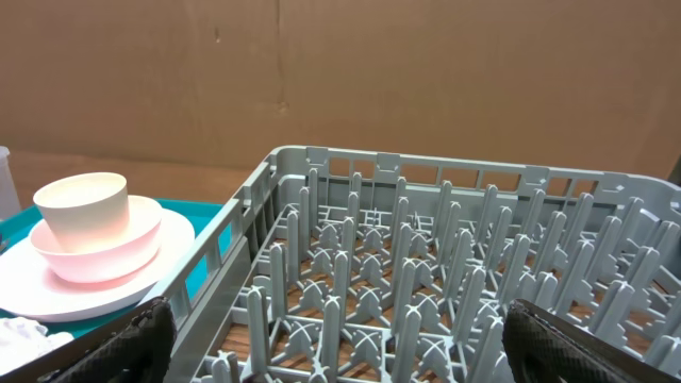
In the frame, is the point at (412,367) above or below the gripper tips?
The point at (412,367) appears below the gripper tips in the frame.
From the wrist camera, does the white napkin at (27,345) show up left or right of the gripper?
Left, I think.
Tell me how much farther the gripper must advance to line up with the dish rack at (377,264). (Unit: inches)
Looks like 8.8 in.
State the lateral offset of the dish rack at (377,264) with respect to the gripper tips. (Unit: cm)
Maybe 4.0 cm right.
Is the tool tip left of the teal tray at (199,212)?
no
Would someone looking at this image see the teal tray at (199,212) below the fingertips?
No.
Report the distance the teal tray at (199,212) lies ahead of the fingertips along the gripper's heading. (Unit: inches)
13.8 in forward.
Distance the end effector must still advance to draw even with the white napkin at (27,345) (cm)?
Around 12.0 cm forward.
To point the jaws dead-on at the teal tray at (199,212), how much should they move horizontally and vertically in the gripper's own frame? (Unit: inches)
Move the gripper 7.7 in left and 6.2 in down.
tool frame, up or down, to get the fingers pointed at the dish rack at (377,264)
You'd move down.
